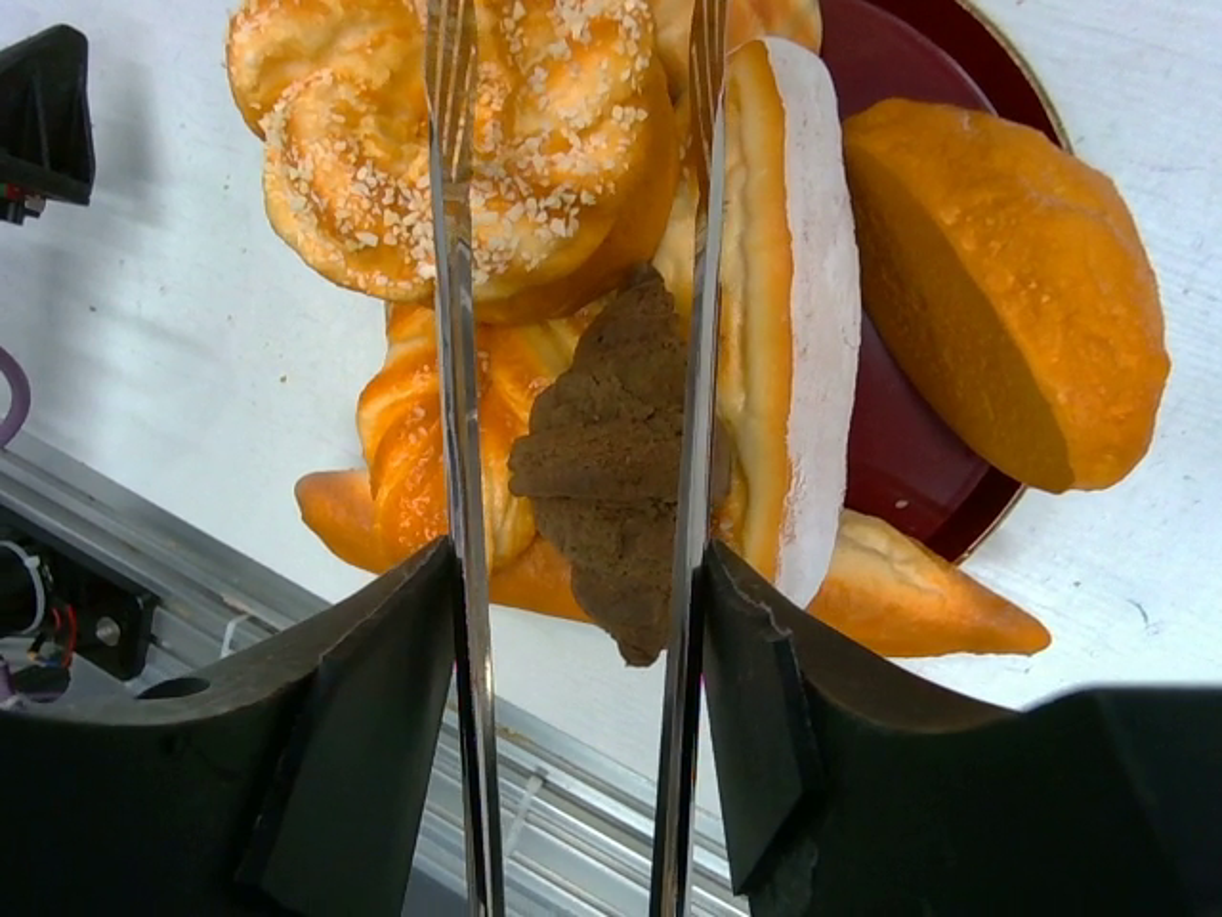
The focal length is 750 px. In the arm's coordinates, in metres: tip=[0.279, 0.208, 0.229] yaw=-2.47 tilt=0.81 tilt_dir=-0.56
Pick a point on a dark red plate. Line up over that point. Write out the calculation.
Dark red plate: pixel (913, 48)
Where the gripper would land: (664, 499)
Gap right in the image ≈ 0.063 m
Gap up in the image ≈ 0.163 m
Image right, in the arm's axes = (cos(yaw), sin(yaw)) = (cos(-2.47), sin(-2.47)) = (-0.783, -0.622)
Image up, in the arm's axes = (-sin(yaw), cos(yaw)) = (0.622, -0.783)
Move = gap right × image right + gap up × image up = 0.063 × (-0.783, -0.622) + 0.163 × (0.622, -0.783) = (0.052, -0.167) m
Target = tip + move = (0.279, 0.208) + (0.052, -0.167) = (0.331, 0.041) m
Length of the move = √(0.052² + (-0.167)²) = 0.175 m
Lined up before the move (within 0.02 m)? 0.175 ≥ 0.02, so no
